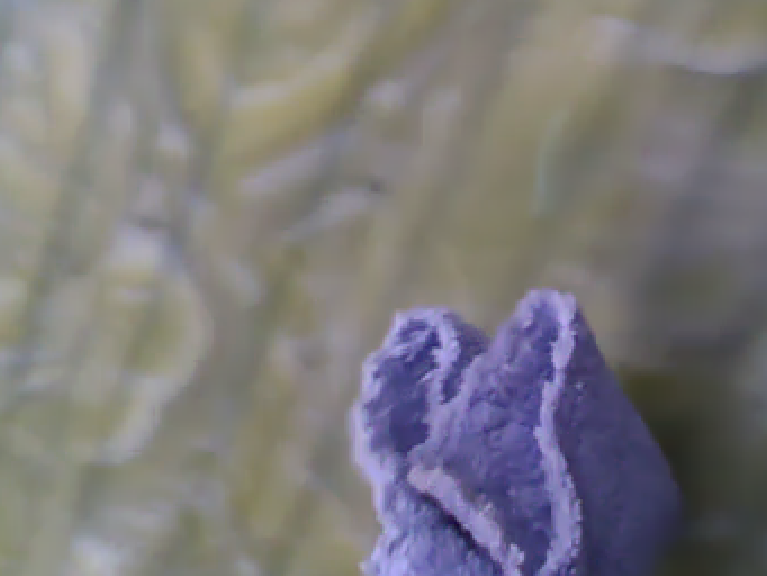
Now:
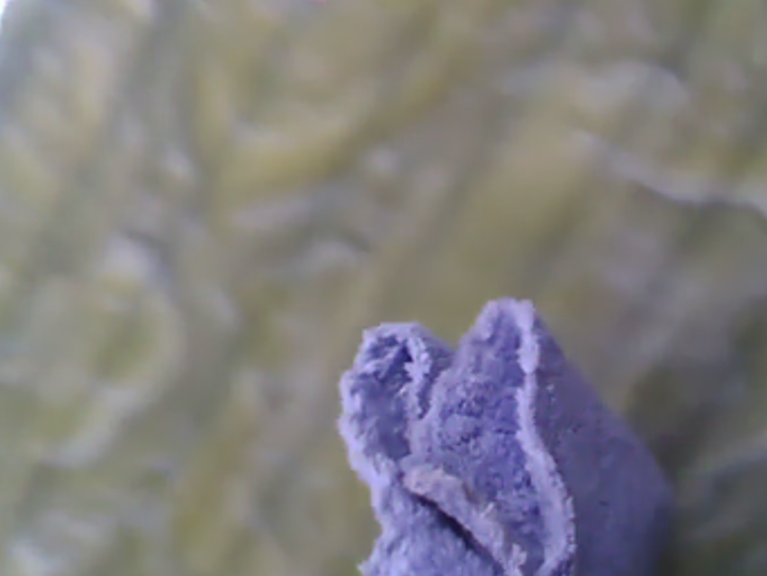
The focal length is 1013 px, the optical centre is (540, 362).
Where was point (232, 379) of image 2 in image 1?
[266, 348]
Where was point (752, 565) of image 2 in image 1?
out of view
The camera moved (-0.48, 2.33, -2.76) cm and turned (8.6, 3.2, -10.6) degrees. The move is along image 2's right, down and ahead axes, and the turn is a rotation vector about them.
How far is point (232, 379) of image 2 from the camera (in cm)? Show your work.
Match in image 1: (266, 348)
Lens distortion: small
With the camera's turn undone = (266, 348) rotated by (-8.6, -3.2, 10.6) degrees = (196, 444)
Shift in y = 444 − 379 = 65 px
Pixels from centre = 444 − 362 = 82 px
Depth = (focal length × move down − pixels from centre × move ahead) / shift = (1013 × 2.33 − 82 × (-2.76)) / 65 = (2360.29 − (-226.32)) / 65 = 2586.61 / 65 = 39.8 cm
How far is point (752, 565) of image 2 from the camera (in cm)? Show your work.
Match in image 1: out of view, so can't triangulate
Depth ≈ 39.5 cm
